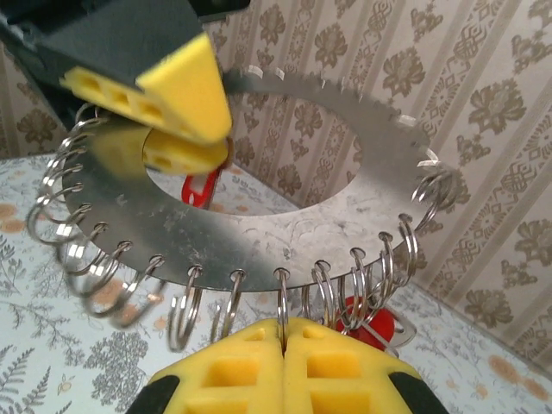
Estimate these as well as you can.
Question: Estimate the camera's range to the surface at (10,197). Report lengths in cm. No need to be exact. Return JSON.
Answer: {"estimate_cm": 49}

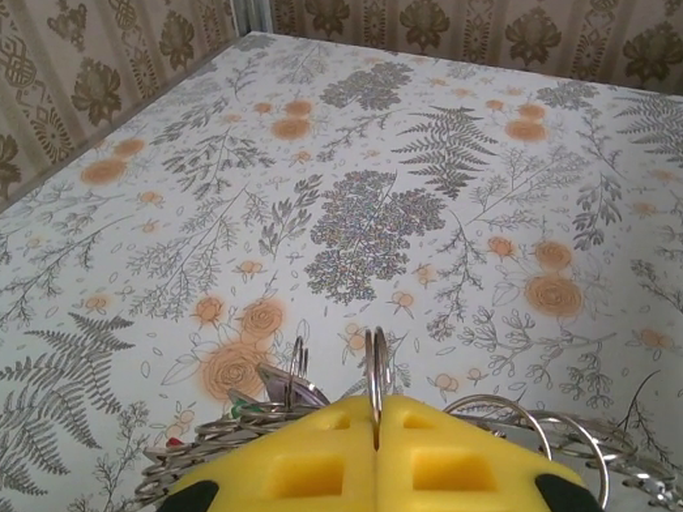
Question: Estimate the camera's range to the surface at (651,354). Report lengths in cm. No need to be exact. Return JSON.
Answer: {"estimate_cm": 31}

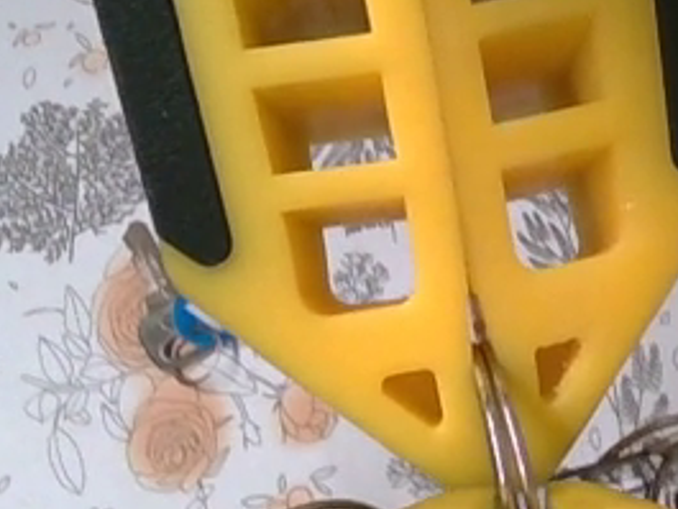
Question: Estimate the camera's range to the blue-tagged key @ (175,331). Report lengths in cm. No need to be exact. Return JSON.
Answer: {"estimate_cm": 32}

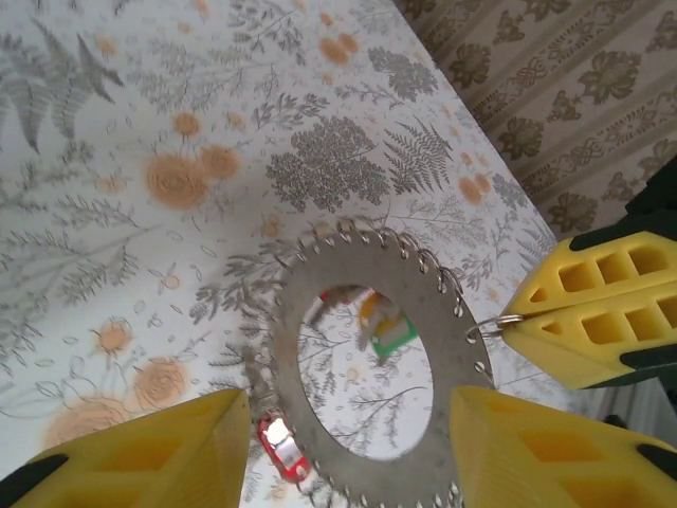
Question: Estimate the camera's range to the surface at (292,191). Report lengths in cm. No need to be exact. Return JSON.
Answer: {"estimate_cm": 36}

